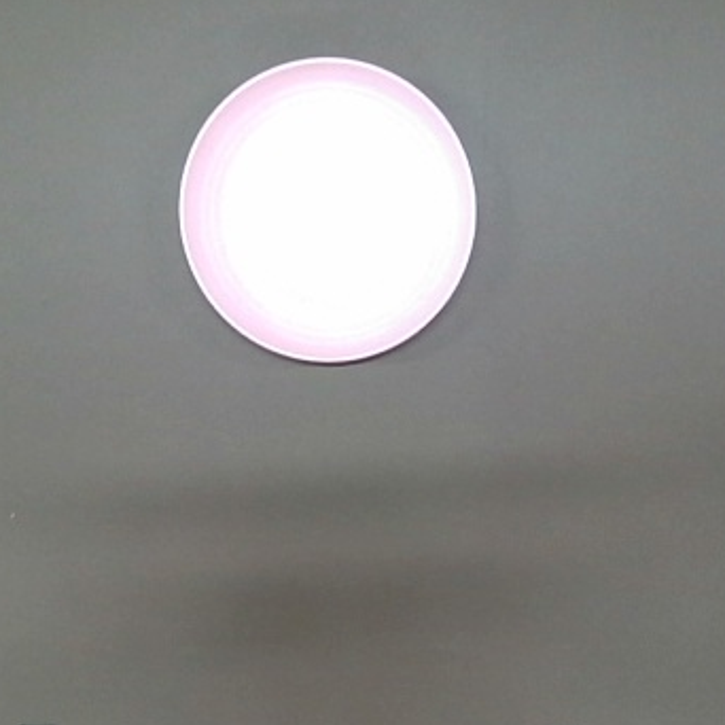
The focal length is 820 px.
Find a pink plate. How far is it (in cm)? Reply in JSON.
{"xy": [329, 196], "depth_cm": 55.7}
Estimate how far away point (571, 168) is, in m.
0.56
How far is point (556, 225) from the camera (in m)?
0.57
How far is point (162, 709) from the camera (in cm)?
62.8
